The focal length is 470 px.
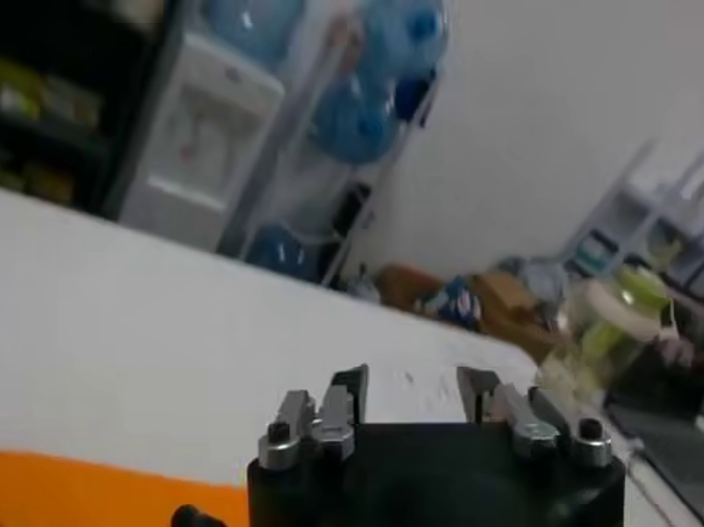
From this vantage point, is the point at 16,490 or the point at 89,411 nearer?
the point at 16,490

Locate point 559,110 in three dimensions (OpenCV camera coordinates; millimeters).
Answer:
(942, -691, 2055)

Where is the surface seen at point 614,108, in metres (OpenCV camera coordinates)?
(1.231, -0.730, 2.101)

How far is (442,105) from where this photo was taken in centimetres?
193.0

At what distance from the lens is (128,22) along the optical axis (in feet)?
4.328

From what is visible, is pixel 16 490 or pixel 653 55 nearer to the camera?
pixel 16 490

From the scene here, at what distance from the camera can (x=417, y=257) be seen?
2.291 m

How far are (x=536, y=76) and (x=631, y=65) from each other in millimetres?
478

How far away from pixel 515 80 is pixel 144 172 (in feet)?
4.860

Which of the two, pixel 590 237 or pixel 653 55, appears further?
pixel 590 237

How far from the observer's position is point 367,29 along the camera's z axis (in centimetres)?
139.0

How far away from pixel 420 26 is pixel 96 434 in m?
1.355

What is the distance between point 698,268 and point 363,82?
1.890 m

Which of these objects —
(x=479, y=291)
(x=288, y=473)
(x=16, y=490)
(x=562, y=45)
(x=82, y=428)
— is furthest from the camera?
(x=479, y=291)

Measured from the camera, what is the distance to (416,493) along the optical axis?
0.140m

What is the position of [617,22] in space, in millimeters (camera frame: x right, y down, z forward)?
(1121, -1021, 1887)

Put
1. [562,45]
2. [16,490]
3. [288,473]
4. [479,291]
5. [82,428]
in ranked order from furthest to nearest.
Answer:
[479,291] → [562,45] → [82,428] → [16,490] → [288,473]

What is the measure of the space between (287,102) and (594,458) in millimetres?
1756

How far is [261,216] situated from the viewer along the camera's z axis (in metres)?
1.836

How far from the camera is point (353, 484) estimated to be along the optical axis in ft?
0.476

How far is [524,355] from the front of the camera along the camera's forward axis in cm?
78.7

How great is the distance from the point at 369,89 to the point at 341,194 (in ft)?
1.767

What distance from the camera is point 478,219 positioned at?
7.430ft
